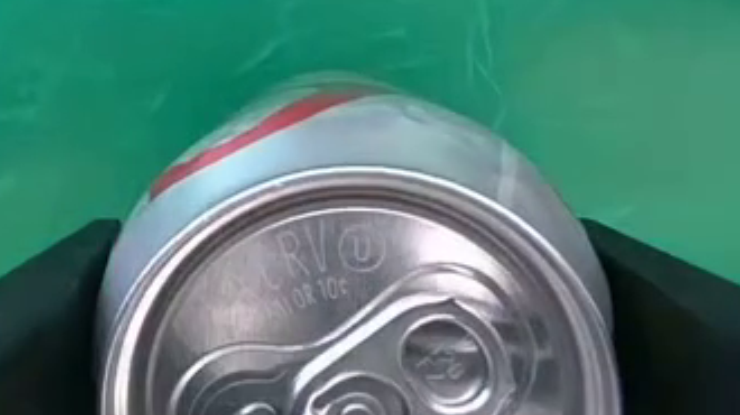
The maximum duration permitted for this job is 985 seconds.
(1) Judge whether the surface at (474, 339) lies more than 17 cm away from the camera.
Solution: No.
(2) How far does the surface at (599, 117) lie from the point of view of this shot?
Solution: Looks like 21 cm.
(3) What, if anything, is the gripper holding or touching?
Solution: The gripper appears to be holding a metal drink can between its two dark fingers.
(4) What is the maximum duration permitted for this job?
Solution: The maximum permitted duration is 985 seconds.
(5) Which is the closer of the two, the surface at (3, 377) or the surface at (431, 259)?
Solution: The surface at (3, 377), I think.
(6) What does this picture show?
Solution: The picture shows a close view of the top of a silver drink can with a red stripe, positioned between two dark shapes against a green surface.
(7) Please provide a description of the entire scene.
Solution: A metal beverage can is seen from its top end, with its silver lid and pull tab facing the camera and part of its silver side, marked by a red stripe, visible above. Dark shapes flank the can on the left and right. The background is a green surface with faint light scuffs.
(8) nearer the camera? the point at (364, 353) or the surface at (418, 84)
Solution: The point at (364, 353) is closer to the camera.
